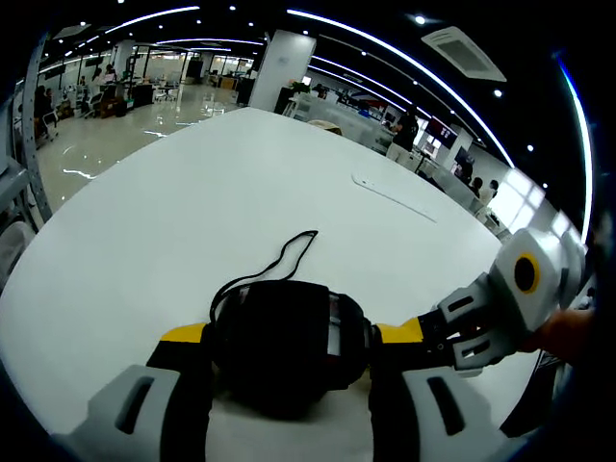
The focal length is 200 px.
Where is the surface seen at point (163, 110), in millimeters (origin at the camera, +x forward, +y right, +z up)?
(2820, -2776, 2556)

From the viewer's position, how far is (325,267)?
0.224 m

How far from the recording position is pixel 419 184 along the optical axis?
843mm

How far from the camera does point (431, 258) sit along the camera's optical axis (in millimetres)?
338

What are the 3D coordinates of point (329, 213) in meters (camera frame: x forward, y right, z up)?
(0.315, 0.046, 0.036)

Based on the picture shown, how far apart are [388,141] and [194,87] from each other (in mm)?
5638

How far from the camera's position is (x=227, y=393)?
10.1cm

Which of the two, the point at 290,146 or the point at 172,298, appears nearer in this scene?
the point at 172,298

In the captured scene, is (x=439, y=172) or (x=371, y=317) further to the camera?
(x=439, y=172)

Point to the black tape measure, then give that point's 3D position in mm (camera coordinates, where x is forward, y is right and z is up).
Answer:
[280, 337], at (70, -7, -38)

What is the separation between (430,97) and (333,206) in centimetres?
676.9

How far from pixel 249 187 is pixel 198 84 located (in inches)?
275.36

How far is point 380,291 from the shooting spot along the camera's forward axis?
0.737 feet

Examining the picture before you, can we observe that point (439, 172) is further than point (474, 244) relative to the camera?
Yes

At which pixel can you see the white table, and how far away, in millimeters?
(174, 213), 201 millimeters

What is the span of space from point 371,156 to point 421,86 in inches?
235.02

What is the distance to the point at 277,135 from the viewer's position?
56.2 centimetres

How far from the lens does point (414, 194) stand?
62.8cm

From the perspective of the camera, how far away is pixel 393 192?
538 millimetres
